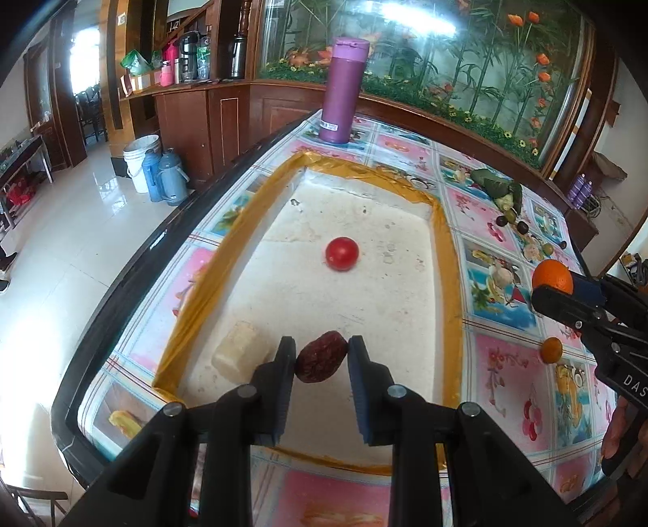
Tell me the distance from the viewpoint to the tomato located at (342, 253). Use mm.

217 millimetres.

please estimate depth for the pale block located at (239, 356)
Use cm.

14.0 centimetres.

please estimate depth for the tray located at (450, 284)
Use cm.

20.5 centimetres.

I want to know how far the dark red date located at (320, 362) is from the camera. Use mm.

113 millimetres.

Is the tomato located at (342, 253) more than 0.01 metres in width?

Yes.

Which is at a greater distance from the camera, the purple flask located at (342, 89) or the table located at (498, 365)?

The purple flask.

